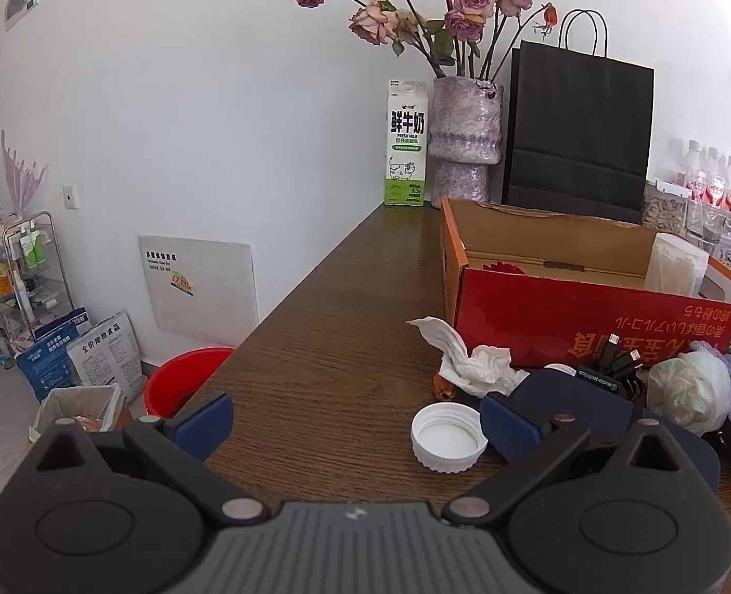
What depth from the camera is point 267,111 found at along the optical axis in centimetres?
79.3

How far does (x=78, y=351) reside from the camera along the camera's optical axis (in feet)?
3.286

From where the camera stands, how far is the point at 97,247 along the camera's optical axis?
1.135 m

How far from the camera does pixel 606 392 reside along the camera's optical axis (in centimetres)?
18.8

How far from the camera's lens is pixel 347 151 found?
0.788 metres

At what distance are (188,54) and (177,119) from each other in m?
0.178

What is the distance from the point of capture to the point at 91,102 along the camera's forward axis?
89.6 cm

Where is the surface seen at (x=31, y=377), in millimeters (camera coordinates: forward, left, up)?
(957, 1158, -277)

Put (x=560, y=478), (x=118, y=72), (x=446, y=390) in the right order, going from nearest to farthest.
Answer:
(x=560, y=478) < (x=446, y=390) < (x=118, y=72)

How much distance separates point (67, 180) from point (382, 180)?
3.791 ft

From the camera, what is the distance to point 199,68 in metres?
0.779

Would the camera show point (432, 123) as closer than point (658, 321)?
No

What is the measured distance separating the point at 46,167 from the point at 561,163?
1.662 m

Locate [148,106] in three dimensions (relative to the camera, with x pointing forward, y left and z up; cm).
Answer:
(85.8, 59.8, 52.9)

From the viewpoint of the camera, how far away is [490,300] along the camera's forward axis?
240 millimetres

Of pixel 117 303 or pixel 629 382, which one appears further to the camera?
pixel 117 303

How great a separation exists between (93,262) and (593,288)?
1.494 metres
